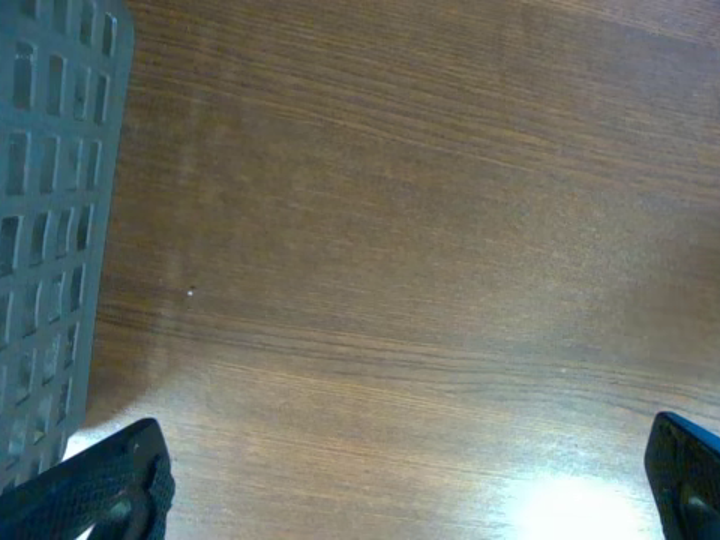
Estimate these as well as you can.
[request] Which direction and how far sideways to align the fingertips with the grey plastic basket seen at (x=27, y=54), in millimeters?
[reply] left 168 mm
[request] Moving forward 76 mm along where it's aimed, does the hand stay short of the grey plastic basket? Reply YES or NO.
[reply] YES
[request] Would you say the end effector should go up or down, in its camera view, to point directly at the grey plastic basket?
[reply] up
